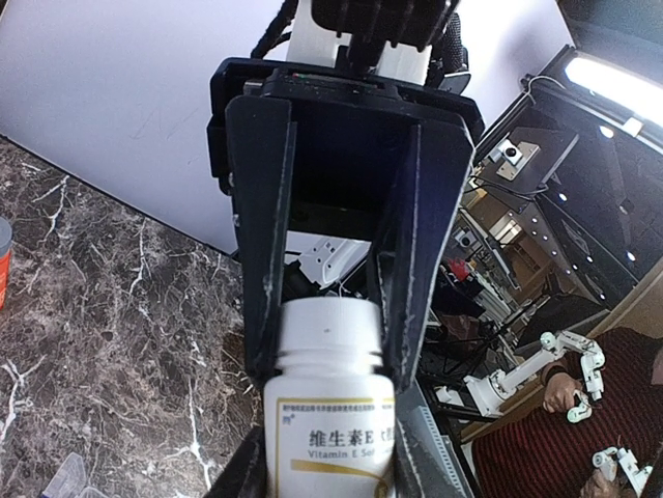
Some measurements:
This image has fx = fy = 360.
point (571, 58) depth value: 53.4 cm
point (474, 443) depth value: 100.1 cm
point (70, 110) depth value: 51.8 cm
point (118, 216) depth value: 55.7 cm
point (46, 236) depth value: 40.8 cm
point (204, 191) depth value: 70.3 cm
